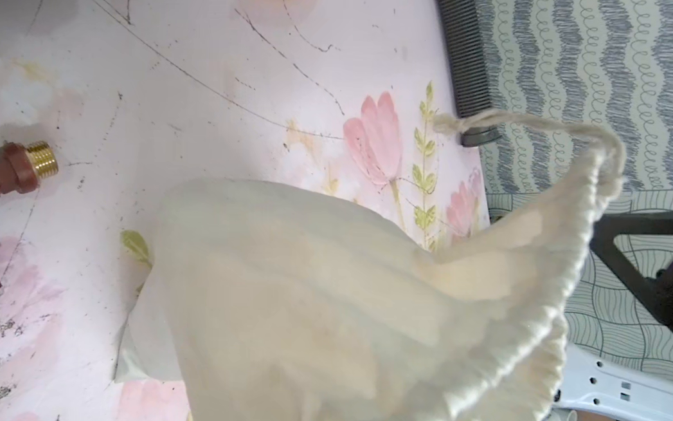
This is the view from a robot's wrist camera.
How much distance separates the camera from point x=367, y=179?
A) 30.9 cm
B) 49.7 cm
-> B) 49.7 cm
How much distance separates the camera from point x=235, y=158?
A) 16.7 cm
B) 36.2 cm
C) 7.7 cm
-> B) 36.2 cm
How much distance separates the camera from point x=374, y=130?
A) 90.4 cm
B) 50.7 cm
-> B) 50.7 cm
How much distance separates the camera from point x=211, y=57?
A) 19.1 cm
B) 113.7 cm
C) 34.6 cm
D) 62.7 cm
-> C) 34.6 cm
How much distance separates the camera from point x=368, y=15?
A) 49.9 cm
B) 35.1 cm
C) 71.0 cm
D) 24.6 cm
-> A) 49.9 cm
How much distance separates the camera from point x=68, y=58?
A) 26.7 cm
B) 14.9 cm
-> A) 26.7 cm
